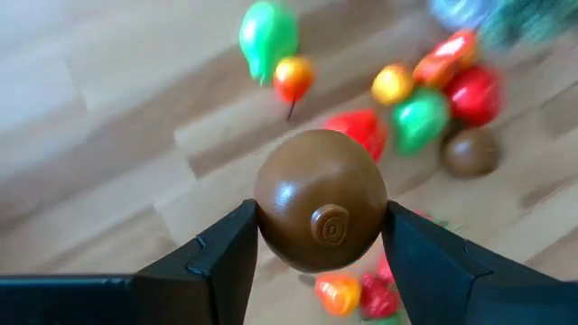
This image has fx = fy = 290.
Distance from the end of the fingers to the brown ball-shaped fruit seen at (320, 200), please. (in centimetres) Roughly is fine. My estimate: 2 centimetres.
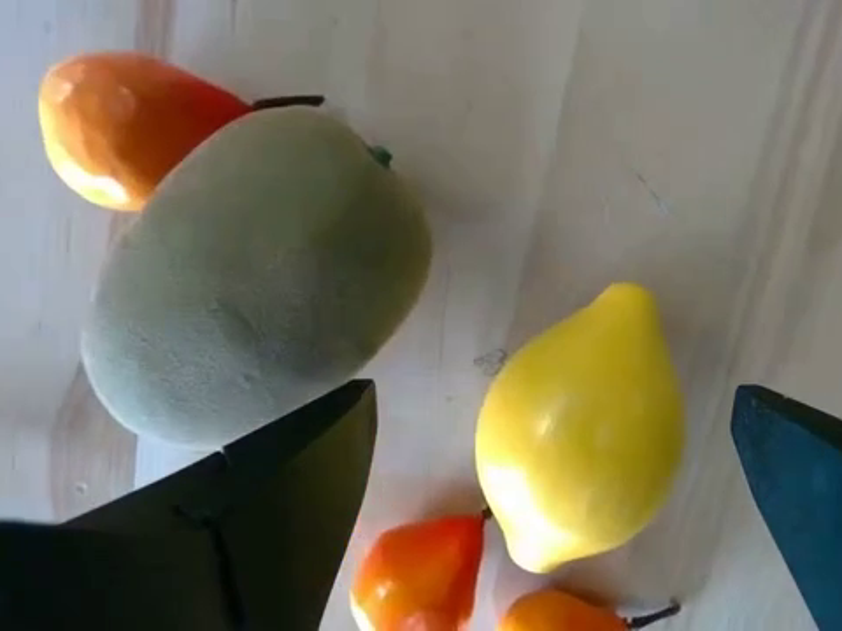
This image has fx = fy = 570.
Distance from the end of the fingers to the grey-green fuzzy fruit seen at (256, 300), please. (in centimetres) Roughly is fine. My estimate: 6 centimetres.
